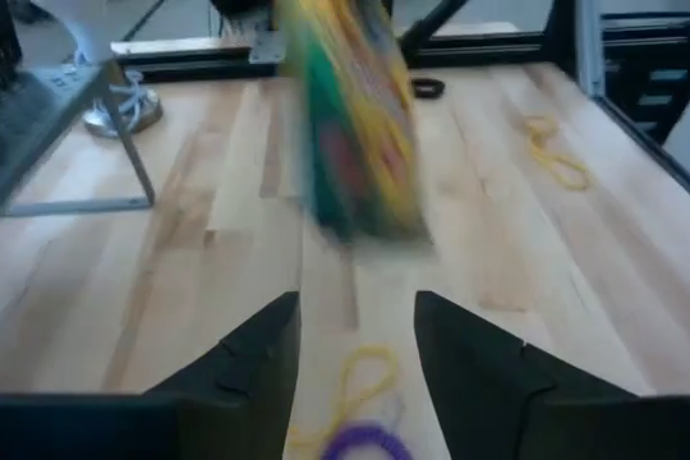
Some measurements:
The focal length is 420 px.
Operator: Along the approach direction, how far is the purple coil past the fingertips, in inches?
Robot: About 3.3 inches
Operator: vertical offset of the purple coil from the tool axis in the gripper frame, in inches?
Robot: Down: 5.2 inches
